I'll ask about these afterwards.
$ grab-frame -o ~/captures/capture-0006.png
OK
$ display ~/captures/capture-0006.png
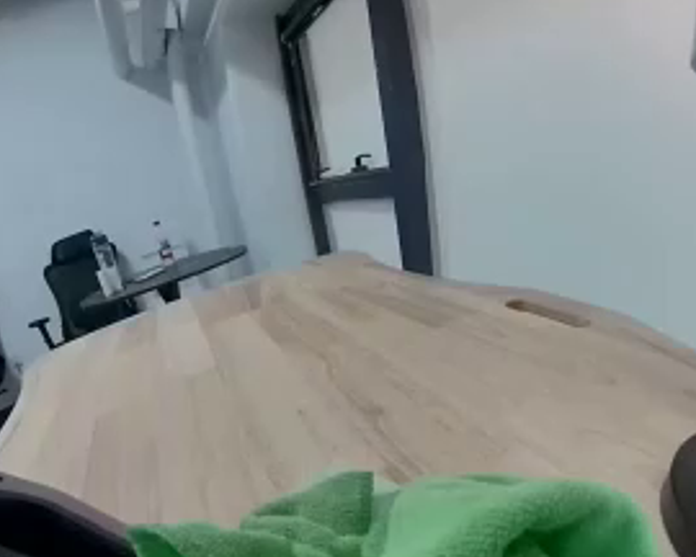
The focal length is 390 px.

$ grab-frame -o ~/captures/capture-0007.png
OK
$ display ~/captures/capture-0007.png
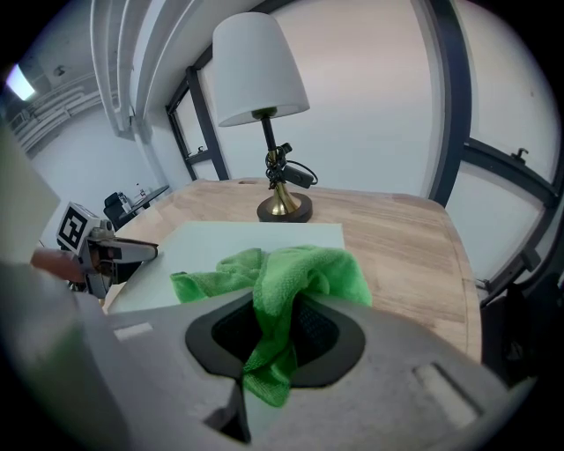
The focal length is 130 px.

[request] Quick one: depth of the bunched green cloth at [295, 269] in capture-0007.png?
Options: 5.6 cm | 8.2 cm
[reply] 8.2 cm
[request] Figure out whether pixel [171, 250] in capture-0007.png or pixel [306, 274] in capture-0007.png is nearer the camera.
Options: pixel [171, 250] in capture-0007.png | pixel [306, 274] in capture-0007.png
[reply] pixel [306, 274] in capture-0007.png
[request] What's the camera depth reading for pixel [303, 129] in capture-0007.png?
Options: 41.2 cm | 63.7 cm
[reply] 63.7 cm
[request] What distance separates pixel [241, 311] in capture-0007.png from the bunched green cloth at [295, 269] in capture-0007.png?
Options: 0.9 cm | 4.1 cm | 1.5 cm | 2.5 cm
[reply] 4.1 cm
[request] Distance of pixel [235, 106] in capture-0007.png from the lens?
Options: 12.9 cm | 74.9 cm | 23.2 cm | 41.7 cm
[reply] 12.9 cm
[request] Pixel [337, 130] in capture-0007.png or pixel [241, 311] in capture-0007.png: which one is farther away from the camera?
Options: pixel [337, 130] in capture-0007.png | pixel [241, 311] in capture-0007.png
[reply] pixel [337, 130] in capture-0007.png
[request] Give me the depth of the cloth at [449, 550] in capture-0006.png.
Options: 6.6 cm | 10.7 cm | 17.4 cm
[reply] 6.6 cm
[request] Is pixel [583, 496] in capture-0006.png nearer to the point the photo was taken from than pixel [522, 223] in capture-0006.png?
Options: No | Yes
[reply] Yes
